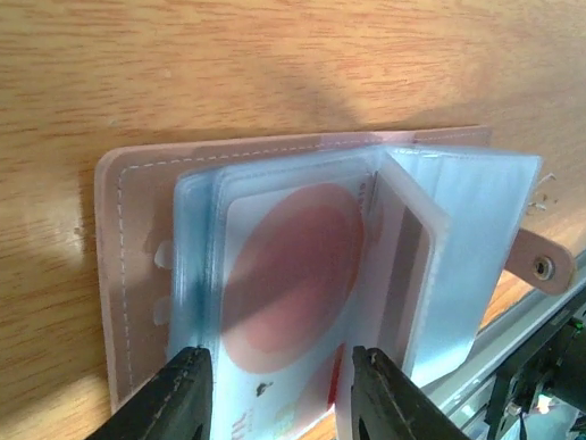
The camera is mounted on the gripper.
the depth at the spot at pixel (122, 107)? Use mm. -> 82 millimeters
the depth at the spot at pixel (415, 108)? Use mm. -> 146 millimeters
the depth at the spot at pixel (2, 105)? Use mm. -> 69 millimeters
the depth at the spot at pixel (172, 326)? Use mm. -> 95 millimeters
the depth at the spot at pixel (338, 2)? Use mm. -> 110 millimeters
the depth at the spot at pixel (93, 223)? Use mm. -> 86 millimeters
